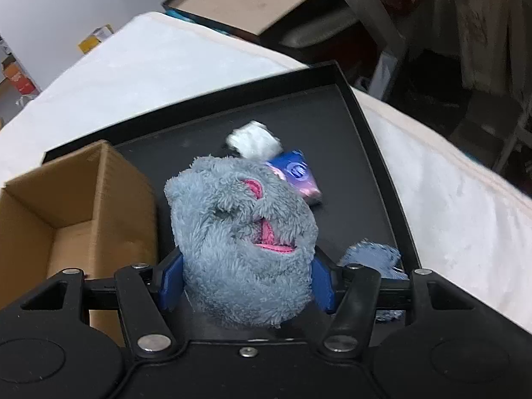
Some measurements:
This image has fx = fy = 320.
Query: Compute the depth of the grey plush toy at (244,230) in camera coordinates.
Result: It's roughly 13.1 centimetres from the lens.
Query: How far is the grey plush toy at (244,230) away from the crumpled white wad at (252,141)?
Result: My estimate is 16.5 centimetres.
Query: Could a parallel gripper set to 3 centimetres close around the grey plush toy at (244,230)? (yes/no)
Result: No.
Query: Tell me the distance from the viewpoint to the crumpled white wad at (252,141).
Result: Estimated at 28.7 centimetres.
